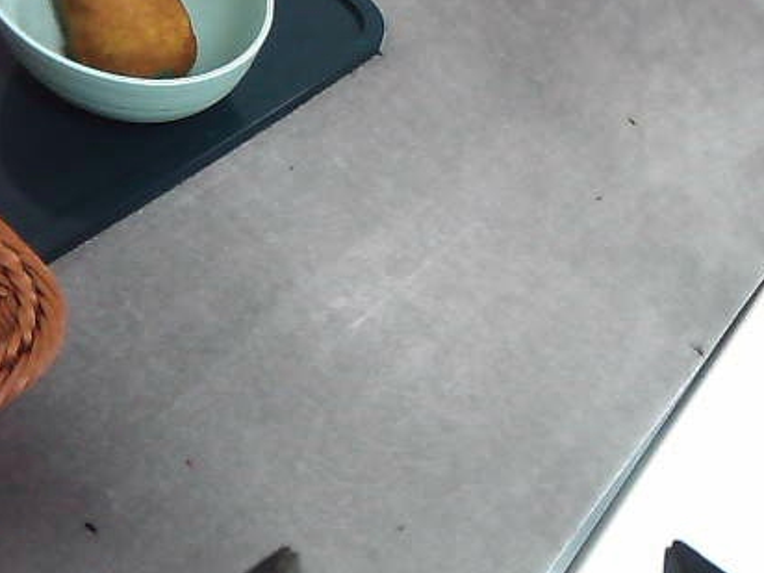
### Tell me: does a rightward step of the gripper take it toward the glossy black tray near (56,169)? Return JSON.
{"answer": false}

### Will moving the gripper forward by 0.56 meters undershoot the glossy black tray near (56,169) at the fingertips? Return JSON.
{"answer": false}

